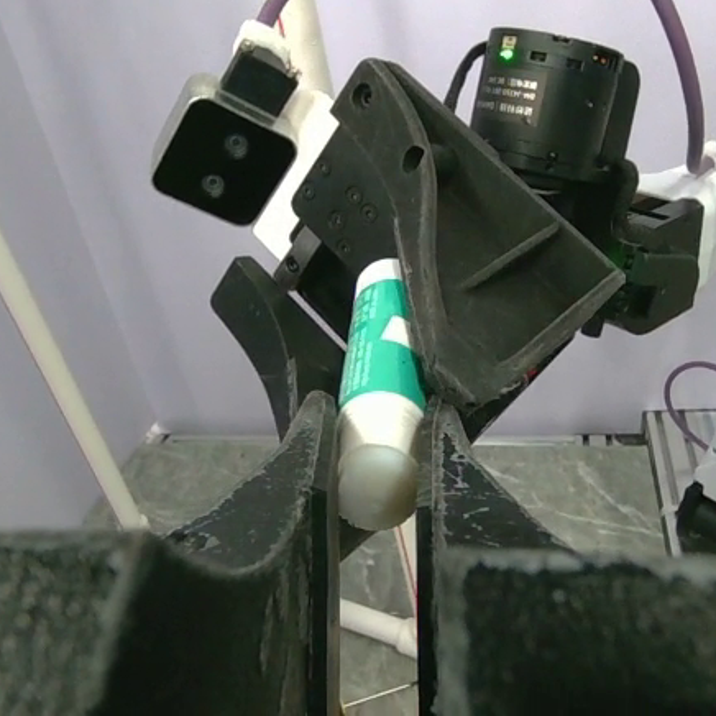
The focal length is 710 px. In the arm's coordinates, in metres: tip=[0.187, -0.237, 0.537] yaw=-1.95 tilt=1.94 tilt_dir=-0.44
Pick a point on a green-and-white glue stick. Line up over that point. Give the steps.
Green-and-white glue stick: pixel (378, 373)
Going straight down, the gripper lands at: (391, 409)
Error right in the image: about -0.001 m
Error up in the image: about -0.001 m
Image right, in the arm's axes = (cos(yaw), sin(yaw)) = (cos(-1.95), sin(-1.95)) = (-0.370, -0.929)
Image up, in the arm's axes = (-sin(yaw), cos(yaw)) = (0.929, -0.370)
Move = error right * image right + error up * image up = -0.001 * (-0.370, -0.929) + (-0.001) * (0.929, -0.370) = (-0.001, 0.001) m
Target = tip + move = (0.187, -0.237) + (-0.001, 0.001) = (0.186, -0.236) m
Length of the move = sqrt((-0.001)^2 + 0.001^2) = 0.001 m
Lined up already (within 0.02 m)? 0.001 < 0.02, so yes
